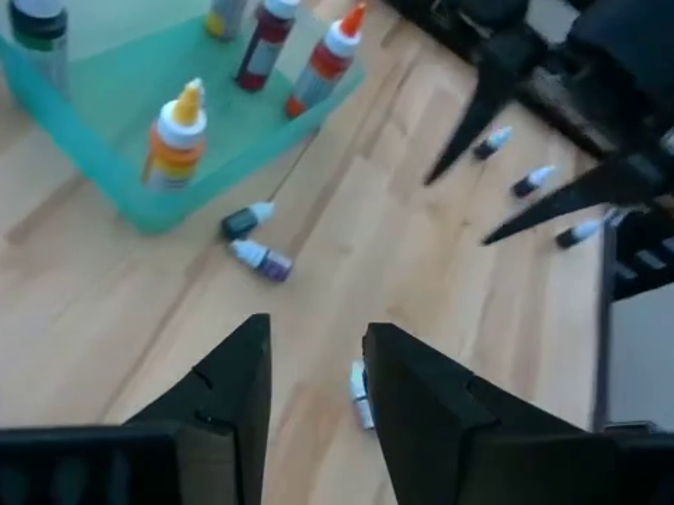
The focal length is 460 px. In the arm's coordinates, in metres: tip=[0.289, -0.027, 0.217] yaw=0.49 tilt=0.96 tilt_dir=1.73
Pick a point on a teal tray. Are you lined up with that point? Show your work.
Teal tray: pixel (142, 48)
Going straight down, the gripper lands at: (151, 451)
Gap right in the image ≈ -0.062 m
Gap up in the image ≈ 0.332 m
Image right, in the arm's axes = (cos(yaw), sin(yaw)) = (cos(0.49), sin(0.49)) = (0.882, 0.471)
Image up, in the arm's axes = (-sin(yaw), cos(yaw)) = (-0.471, 0.882)
Move = gap right · image right + gap up · image up = -0.062 · (0.882, 0.471) + 0.332 · (-0.471, 0.882) = (-0.211, 0.264) m
Target = tip + move = (0.289, -0.027) + (-0.211, 0.264) = (0.078, 0.237) m
Distance to move = √((-0.211)² + 0.264²) = 0.338 m
Lined up (within 0.02 m)? 0.338 ≥ 0.02, so no
